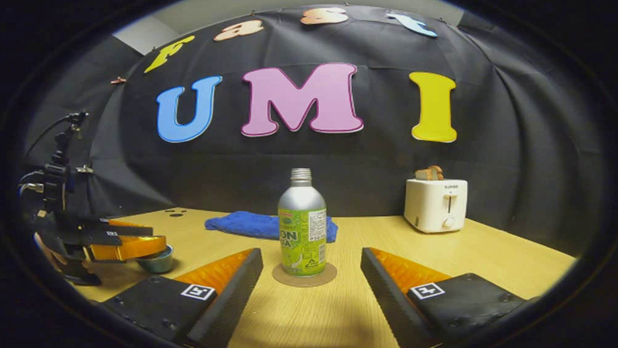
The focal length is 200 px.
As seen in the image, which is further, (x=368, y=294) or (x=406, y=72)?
(x=406, y=72)

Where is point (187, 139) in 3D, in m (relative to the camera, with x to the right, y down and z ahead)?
(-0.440, -0.144, 0.607)

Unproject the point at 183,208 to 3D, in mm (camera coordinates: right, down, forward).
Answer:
(-548, 166, 717)

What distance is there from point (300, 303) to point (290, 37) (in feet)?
2.684

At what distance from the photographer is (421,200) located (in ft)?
1.474

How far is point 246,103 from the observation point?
0.585 metres

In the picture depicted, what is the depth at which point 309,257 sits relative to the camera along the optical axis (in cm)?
25.4

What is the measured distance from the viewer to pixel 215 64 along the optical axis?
57.3 centimetres

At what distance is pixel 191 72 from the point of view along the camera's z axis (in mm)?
572

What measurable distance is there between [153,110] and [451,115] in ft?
3.729

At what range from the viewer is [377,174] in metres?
0.595

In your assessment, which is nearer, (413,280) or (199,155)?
(413,280)

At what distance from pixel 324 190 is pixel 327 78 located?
407 mm

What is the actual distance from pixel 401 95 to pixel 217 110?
24.14 inches

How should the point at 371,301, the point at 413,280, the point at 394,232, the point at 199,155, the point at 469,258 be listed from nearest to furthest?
the point at 413,280 < the point at 371,301 < the point at 469,258 < the point at 394,232 < the point at 199,155

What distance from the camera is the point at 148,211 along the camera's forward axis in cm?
58.8

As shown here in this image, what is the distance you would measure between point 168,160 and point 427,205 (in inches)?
34.57

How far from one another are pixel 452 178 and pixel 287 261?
61.9 cm

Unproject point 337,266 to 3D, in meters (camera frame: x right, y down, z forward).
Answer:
(0.049, 0.180, 0.301)

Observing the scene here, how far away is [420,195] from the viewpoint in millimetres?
455

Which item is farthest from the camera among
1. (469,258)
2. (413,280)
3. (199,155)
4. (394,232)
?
(199,155)

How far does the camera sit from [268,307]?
0.182 meters
